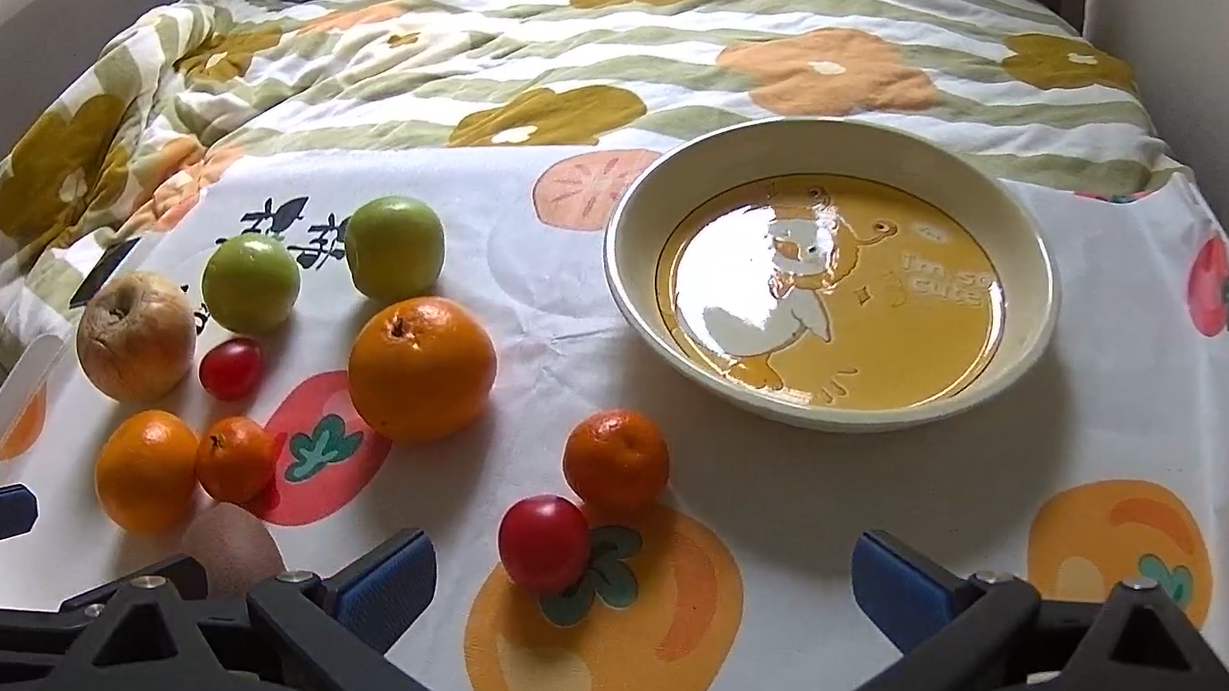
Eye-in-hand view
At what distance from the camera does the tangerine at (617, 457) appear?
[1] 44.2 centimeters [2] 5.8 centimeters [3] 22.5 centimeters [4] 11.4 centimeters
3
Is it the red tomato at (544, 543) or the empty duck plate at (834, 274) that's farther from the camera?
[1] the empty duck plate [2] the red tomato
1
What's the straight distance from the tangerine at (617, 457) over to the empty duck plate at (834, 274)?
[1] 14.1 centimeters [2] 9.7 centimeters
1
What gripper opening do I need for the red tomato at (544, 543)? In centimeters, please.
3.0 centimeters
